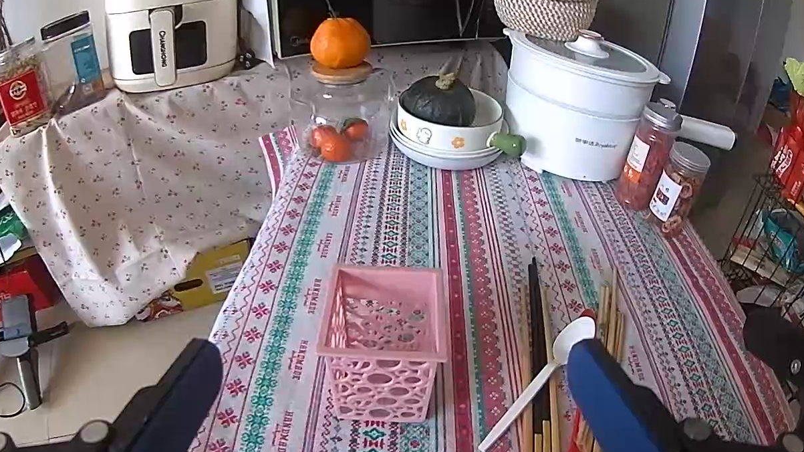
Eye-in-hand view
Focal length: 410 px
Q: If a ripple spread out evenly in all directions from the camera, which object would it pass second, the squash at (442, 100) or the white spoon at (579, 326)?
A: The squash
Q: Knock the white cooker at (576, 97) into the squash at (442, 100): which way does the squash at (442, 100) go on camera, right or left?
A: Left
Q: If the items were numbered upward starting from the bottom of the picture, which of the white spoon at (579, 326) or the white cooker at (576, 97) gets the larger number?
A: The white cooker
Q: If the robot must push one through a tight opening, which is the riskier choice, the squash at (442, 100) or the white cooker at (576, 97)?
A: The white cooker
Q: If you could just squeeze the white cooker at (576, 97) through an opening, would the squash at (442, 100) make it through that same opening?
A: Yes
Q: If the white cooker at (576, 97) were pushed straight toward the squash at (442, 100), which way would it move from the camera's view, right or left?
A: Left
